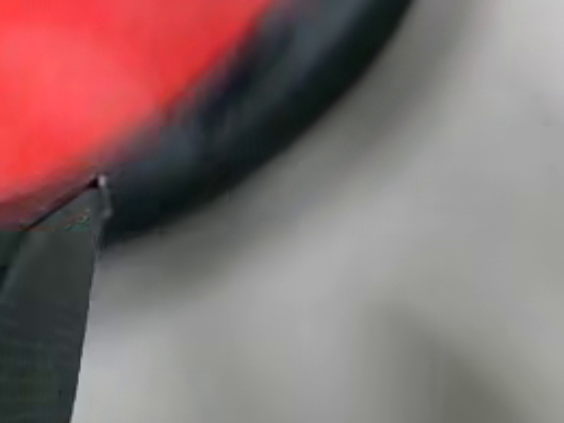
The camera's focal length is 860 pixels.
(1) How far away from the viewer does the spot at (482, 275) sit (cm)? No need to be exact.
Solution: 15 cm
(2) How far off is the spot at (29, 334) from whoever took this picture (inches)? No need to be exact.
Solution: 3 in
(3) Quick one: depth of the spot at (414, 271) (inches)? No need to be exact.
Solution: 6 in
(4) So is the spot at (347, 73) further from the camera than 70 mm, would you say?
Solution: yes
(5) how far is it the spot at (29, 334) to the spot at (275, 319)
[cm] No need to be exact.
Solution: 8 cm
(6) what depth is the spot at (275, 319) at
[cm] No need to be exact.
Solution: 15 cm
